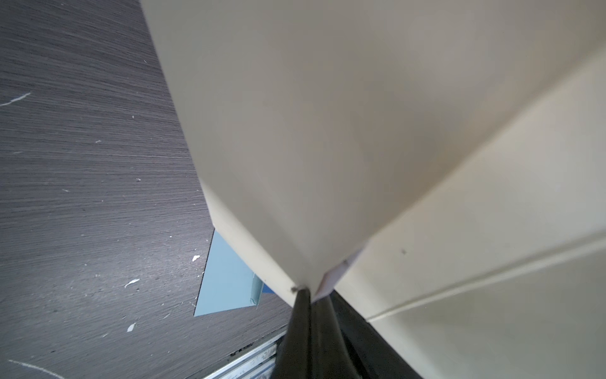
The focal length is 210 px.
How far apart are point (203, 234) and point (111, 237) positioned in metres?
0.103

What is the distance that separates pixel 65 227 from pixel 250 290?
0.882ft

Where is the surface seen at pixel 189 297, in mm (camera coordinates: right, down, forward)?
(-183, 165, 325)

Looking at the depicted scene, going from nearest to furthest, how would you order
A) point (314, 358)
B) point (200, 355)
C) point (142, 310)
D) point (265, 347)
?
point (314, 358), point (142, 310), point (200, 355), point (265, 347)

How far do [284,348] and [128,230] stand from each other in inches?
11.66

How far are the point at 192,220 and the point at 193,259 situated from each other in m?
0.057

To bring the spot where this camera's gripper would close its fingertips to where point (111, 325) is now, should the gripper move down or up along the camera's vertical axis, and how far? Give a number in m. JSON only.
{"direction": "down", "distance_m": 0.118}

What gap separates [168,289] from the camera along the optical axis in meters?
0.304

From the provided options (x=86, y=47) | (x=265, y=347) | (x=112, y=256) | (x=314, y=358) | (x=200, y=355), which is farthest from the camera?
(x=265, y=347)

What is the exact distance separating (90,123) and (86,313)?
207mm

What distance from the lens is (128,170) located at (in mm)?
255

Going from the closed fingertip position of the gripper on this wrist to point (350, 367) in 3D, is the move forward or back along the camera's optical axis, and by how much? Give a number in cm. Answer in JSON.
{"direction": "back", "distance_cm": 4.0}

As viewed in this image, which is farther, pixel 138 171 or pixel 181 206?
pixel 181 206

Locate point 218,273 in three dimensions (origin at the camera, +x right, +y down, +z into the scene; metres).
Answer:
(-0.148, 0.140, 0.348)

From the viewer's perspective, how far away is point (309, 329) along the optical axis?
6.9cm

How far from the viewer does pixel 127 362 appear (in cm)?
28.5

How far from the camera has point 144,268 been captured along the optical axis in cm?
28.1

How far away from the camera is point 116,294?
0.266m

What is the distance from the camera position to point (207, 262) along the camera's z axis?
1.097 ft

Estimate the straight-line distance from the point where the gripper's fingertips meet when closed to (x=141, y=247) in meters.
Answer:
0.284

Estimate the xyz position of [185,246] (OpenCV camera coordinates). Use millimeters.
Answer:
(-180, 88, 310)

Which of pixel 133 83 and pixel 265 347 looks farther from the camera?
pixel 265 347

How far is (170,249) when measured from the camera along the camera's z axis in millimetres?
297

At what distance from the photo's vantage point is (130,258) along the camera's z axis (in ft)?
0.885

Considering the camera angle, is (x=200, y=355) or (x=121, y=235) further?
(x=200, y=355)

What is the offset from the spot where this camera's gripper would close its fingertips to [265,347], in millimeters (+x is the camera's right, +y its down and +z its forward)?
(-90, 274, 349)

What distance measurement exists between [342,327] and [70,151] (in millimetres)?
314
